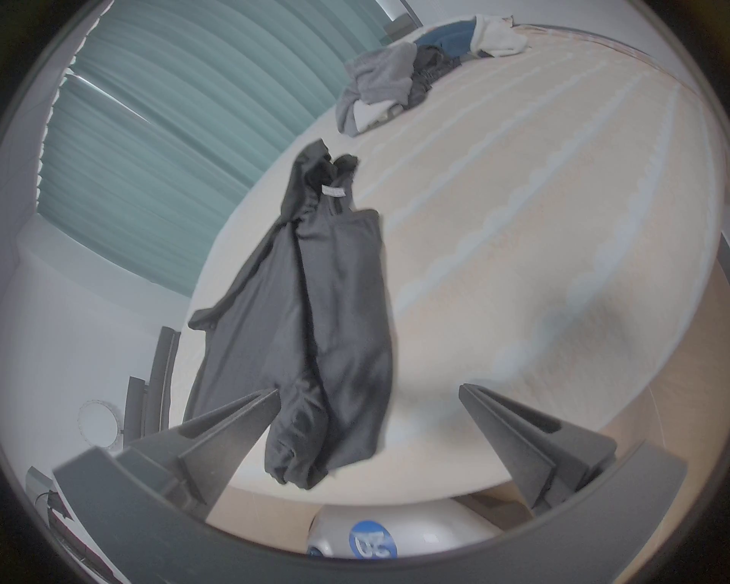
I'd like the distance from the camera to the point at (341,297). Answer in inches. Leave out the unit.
6.5
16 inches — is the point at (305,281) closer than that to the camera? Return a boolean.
True
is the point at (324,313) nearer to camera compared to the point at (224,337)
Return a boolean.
True
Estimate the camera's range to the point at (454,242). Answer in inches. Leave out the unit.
5.4
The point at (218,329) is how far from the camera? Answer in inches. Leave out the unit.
14.1
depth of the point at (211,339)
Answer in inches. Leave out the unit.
14.7
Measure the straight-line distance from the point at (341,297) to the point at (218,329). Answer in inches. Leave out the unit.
14.1
